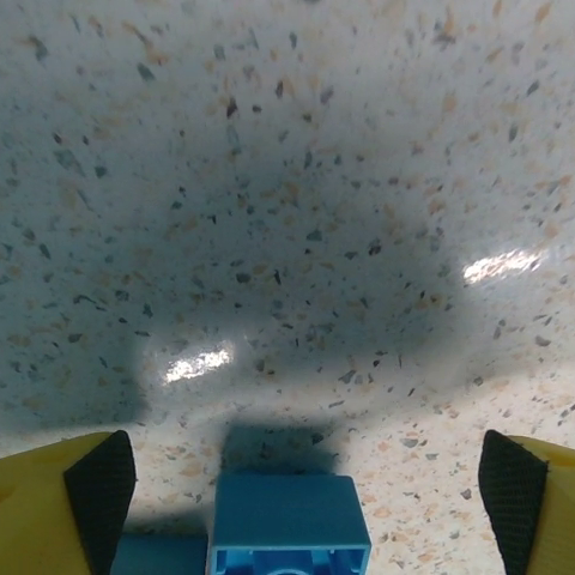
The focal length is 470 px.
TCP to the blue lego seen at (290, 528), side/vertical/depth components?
You'd move 3 millimeters to the left, 13 millimeters down and 6 millimeters back.
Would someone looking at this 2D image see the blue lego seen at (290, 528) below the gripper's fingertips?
Yes.
